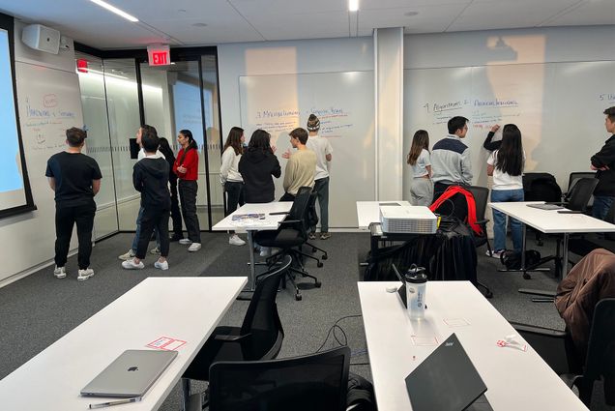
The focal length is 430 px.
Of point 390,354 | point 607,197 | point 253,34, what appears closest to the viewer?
point 390,354

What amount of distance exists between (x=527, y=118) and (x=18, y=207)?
6.39 m

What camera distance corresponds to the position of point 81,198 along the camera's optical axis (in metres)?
4.48

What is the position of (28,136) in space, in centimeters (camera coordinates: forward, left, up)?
(482, 310, 76)

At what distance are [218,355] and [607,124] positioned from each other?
4.56 meters

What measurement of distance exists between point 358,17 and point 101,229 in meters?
4.71

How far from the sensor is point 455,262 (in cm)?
320

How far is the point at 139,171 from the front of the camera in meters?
4.52

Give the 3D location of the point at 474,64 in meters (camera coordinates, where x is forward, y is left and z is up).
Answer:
(5.96, -2.29, 1.94)

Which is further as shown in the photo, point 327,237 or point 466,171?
point 327,237

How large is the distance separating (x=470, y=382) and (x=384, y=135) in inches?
204

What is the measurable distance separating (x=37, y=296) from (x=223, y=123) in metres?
3.38

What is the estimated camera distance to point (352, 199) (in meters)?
6.47

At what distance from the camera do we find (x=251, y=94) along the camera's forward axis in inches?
251

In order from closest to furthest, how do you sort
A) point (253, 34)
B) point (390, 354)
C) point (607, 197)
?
point (390, 354) → point (607, 197) → point (253, 34)

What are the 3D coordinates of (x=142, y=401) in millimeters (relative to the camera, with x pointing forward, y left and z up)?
(1300, 494, -588)

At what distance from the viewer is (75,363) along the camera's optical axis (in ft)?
5.06

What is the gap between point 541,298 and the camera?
374 centimetres

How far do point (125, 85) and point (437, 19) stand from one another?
182 inches

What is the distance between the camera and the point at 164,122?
6.72 m

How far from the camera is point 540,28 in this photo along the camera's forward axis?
5.79 metres

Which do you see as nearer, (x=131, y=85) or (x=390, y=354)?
(x=390, y=354)

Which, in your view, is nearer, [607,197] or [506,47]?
[607,197]
